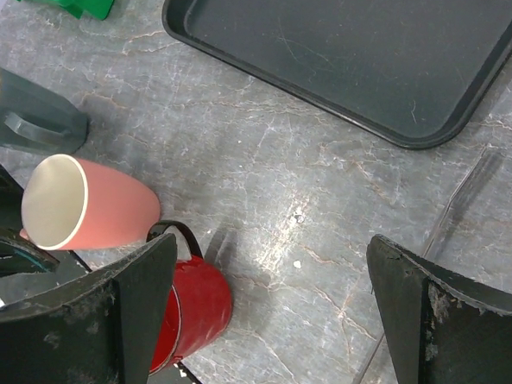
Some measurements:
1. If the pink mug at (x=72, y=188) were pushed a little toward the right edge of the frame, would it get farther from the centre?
no
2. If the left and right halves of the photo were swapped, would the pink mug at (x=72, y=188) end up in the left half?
no
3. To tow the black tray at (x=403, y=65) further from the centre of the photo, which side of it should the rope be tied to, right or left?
right
